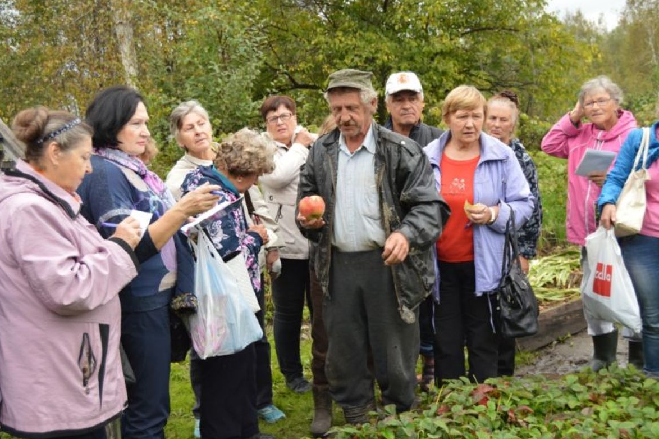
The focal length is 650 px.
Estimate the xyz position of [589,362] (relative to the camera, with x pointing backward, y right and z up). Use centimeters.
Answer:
(-533, 214, -117)

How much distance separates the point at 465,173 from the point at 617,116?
62.9 inches

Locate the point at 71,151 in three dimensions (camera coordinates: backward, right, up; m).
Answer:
(-2.56, -1.02, 0.27)

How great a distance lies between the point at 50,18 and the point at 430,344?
14066 mm

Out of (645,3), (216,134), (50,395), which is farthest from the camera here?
(645,3)

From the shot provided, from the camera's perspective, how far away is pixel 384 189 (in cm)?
353

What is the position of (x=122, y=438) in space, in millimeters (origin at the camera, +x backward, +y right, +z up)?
(-3164, -1008, -1064)

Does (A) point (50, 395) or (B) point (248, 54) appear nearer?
(A) point (50, 395)

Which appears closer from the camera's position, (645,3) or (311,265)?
(311,265)

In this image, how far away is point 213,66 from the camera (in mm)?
8509

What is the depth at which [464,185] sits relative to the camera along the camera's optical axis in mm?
3909

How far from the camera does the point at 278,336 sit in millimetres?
4763

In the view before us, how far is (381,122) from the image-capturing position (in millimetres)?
14318

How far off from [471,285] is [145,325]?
77.2 inches

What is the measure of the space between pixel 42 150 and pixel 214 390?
1.66 m

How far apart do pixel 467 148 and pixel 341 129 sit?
34.6 inches

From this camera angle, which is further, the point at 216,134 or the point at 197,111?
the point at 216,134

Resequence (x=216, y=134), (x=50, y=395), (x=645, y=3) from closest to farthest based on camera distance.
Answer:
(x=50, y=395) < (x=216, y=134) < (x=645, y=3)

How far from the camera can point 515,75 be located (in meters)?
19.8

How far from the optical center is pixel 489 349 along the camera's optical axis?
4042 millimetres

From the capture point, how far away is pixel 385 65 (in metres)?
16.2

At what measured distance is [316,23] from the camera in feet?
56.4

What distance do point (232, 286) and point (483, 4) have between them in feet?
54.2
